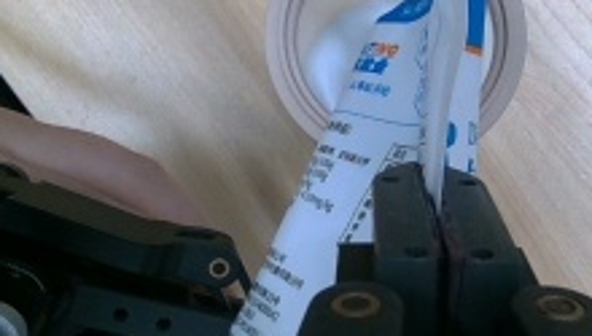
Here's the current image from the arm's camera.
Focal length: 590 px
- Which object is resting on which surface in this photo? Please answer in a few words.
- Round container on wooden surface
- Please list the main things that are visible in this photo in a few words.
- Printed packet, round container, black gripper, wooden surface
- Need depth of the cup at (302, 6) from the camera.
- 18.1 centimeters
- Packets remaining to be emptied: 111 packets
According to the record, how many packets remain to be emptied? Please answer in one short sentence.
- There are 111 packets remaining to be emptied.
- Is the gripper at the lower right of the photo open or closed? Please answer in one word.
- Closed
- Can you tell how far point (466, 84) is from the camera?
- 11.9 centimeters
